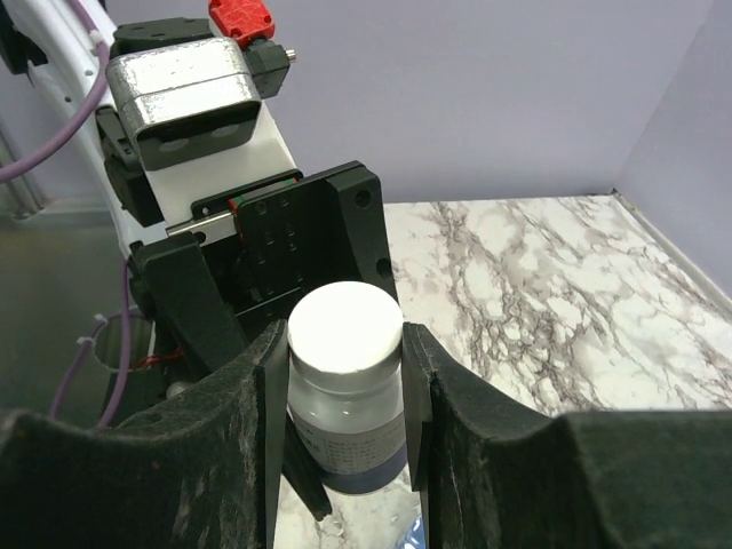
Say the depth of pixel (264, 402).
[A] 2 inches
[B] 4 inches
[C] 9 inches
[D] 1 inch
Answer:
[B]
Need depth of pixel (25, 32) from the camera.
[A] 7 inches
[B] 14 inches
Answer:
[B]
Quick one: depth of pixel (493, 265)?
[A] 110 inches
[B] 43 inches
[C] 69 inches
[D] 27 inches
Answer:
[D]
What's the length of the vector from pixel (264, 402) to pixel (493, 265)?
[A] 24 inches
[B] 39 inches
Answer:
[A]
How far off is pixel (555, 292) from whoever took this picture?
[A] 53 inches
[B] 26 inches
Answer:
[B]
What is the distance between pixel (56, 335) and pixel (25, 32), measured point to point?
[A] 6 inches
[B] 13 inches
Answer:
[B]
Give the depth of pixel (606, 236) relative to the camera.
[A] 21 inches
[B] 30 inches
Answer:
[B]
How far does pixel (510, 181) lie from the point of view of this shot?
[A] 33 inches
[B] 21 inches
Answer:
[A]
